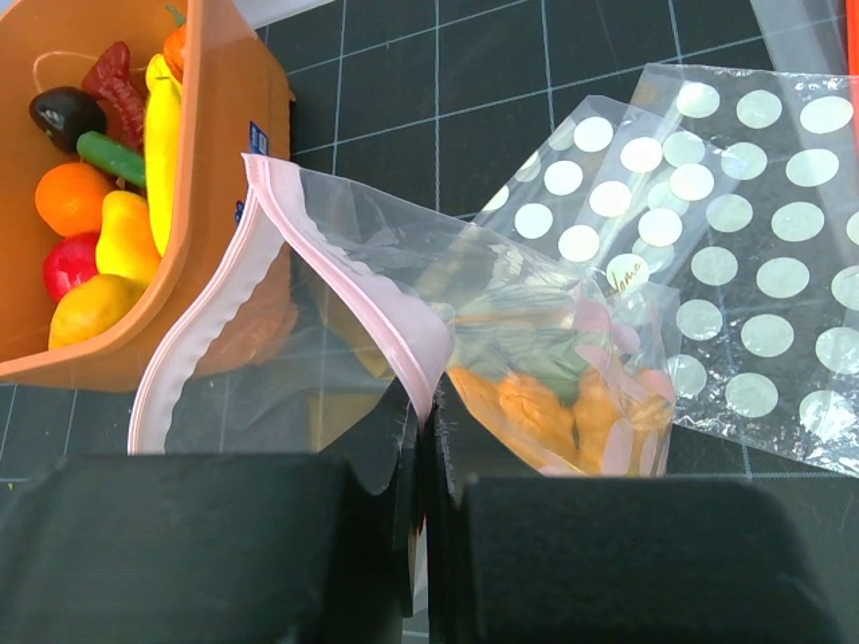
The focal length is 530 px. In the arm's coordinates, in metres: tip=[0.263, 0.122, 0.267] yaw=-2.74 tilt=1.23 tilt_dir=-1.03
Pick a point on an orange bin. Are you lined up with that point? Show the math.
Orange bin: at (236, 90)
Going straight down, the gripper lands at: (562, 452)
Gap right in the image ≈ -0.219 m
Gap up in the image ≈ 0.284 m
Image right, in the arm's axes = (cos(yaw), sin(yaw)) = (cos(-2.74), sin(-2.74)) = (-0.920, -0.391)
Image up, in the arm's axes = (-sin(yaw), cos(yaw)) = (0.391, -0.920)
Move = gap right * image right + gap up * image up = -0.219 * (-0.920, -0.391) + 0.284 * (0.391, -0.920) = (0.313, -0.176) m
New position = tip + move = (0.263, 0.122) + (0.313, -0.176) = (0.576, -0.054) m
Distance to move = sqrt(0.313^2 + (-0.176)^2) = 0.359 m
Lined up (within 0.02 m)? 0.359 >= 0.02, so no
